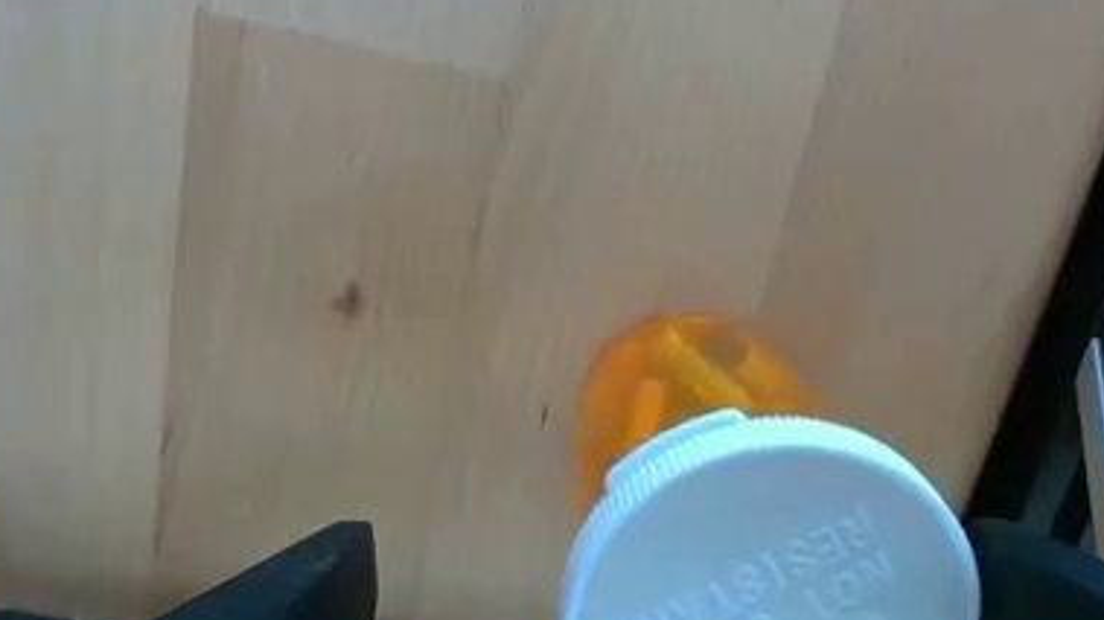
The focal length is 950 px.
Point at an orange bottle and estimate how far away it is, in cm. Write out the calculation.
Position in the image: (685, 365)
Endpoints: (580, 428), (773, 347)
Apparent span = √((773 − 580)² + (428 − 347)²) = 209 px
True span ≈ 3.6 cm
Distance = focal length × true span ÷ apparent span = 950 × 3.6 ÷ 209 = 16.4 cm
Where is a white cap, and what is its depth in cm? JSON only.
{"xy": [770, 601], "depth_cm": 9.8}
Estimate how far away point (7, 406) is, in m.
0.160
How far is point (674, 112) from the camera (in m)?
0.148
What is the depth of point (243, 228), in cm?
15.2
